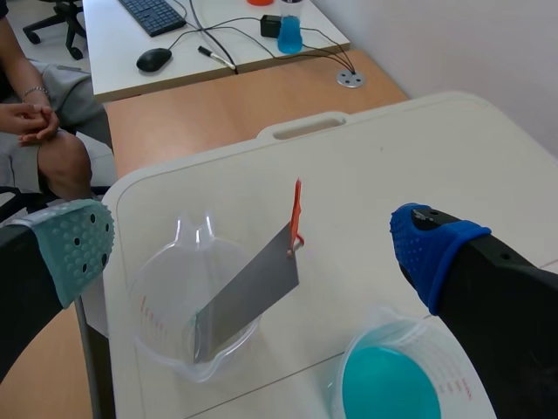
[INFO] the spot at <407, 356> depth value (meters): 0.26
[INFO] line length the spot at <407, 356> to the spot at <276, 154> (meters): 0.26
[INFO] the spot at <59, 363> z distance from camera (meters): 0.48
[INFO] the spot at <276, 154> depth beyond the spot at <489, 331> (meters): 0.34
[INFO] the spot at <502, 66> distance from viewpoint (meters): 0.59
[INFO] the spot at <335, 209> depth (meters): 0.37
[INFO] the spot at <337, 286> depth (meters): 0.32
